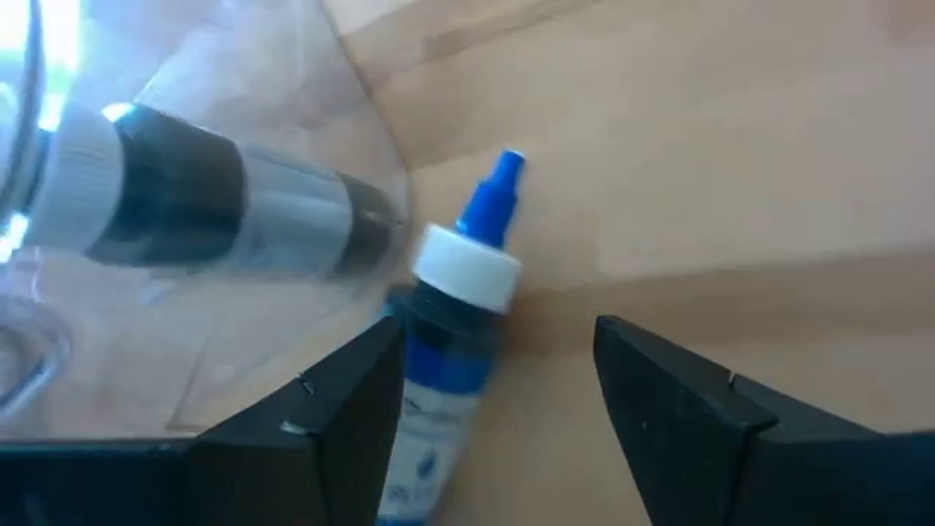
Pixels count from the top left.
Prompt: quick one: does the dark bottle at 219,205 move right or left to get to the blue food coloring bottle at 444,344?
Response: Right.

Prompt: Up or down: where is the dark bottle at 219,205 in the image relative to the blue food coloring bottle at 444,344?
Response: Up.

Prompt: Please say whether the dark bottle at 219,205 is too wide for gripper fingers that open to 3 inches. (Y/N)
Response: N.

